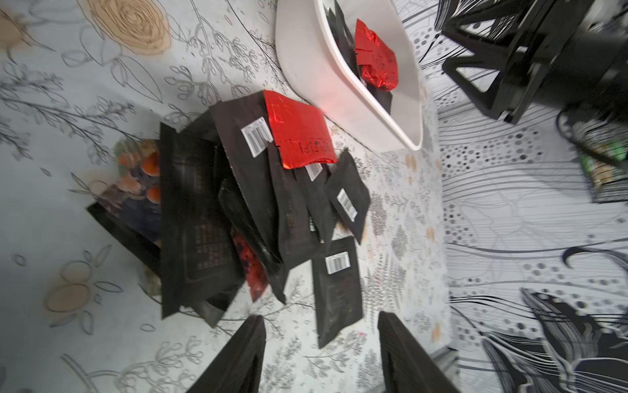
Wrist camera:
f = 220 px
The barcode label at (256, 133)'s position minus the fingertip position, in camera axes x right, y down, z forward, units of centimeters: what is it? (-3.8, -8.8, 4.1)
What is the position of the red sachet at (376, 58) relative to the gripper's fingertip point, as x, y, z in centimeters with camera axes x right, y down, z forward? (7.4, -21.4, 18.1)
